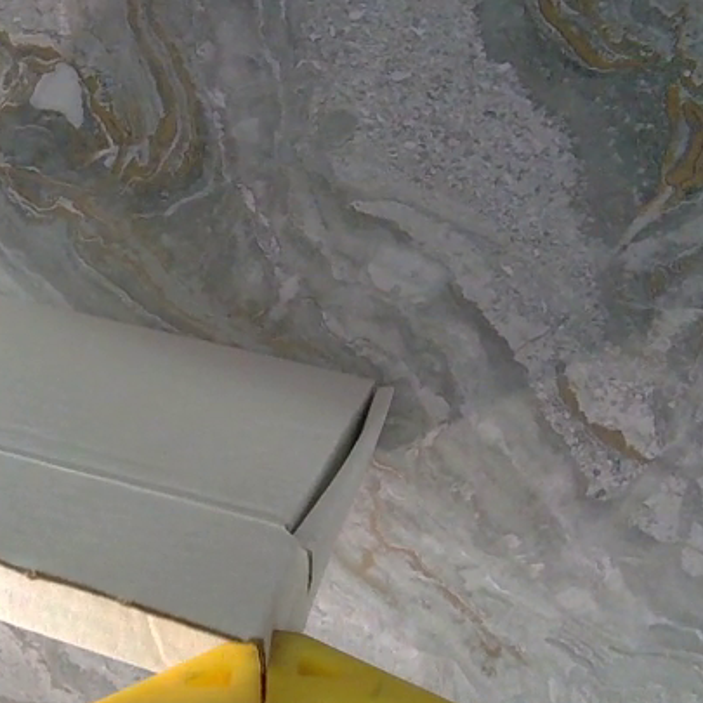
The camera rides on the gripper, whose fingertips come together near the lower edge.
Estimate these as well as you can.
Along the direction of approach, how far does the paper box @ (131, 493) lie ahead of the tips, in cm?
2.9
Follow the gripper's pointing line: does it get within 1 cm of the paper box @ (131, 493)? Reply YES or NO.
NO
